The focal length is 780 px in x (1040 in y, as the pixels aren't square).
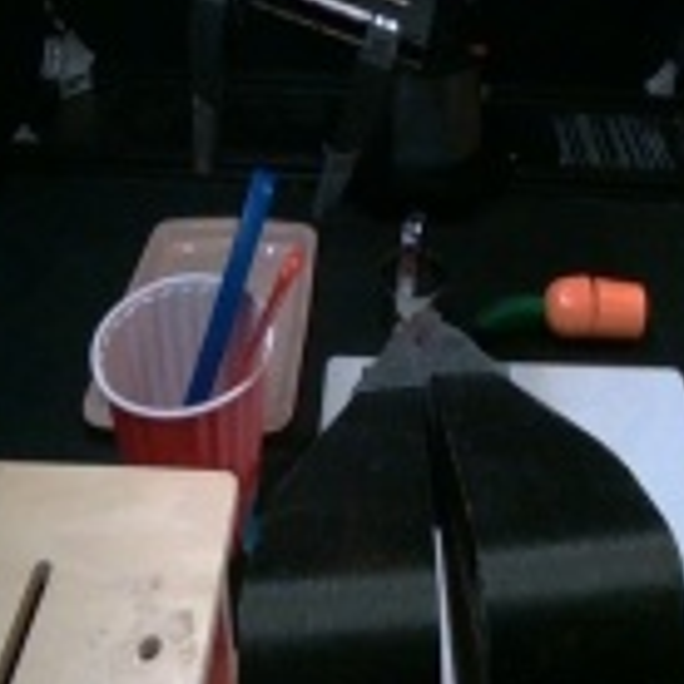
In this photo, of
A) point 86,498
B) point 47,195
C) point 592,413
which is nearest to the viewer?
point 86,498

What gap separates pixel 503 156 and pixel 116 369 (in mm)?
436

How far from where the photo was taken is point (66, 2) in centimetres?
89.6

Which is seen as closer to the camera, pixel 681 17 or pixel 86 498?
pixel 86 498

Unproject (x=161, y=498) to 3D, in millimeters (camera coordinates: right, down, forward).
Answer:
(-79, 51, 356)

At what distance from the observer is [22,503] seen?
0.358 m

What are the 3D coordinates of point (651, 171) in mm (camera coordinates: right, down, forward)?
(298, -123, 720)

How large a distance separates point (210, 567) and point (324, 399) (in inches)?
8.88

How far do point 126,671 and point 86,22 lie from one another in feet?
2.428

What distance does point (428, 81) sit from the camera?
67.8 centimetres

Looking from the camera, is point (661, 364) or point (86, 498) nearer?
point (86, 498)

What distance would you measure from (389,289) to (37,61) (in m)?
0.482

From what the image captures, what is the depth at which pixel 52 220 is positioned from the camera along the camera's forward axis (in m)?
0.702

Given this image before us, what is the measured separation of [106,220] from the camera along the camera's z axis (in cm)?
70.1

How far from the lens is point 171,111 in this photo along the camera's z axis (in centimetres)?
83.6

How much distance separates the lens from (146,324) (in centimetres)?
46.4

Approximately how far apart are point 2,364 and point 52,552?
0.926 ft

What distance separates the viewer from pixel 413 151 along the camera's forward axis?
0.696 meters

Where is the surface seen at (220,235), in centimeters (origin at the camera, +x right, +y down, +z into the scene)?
(-10.5, -7.1, 68.7)

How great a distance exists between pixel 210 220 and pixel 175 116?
17.9cm

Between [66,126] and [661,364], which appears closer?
[661,364]

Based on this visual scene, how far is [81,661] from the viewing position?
30.8 centimetres

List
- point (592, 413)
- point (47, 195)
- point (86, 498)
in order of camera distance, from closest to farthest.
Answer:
point (86, 498) < point (592, 413) < point (47, 195)
